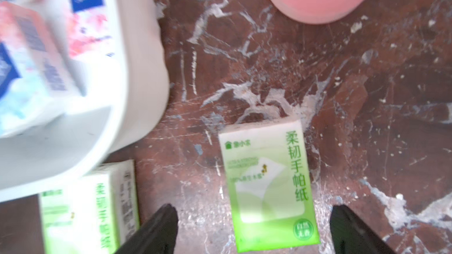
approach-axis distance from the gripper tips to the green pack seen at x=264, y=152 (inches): 1.3
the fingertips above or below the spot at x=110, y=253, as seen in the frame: above
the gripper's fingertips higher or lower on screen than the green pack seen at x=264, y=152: lower
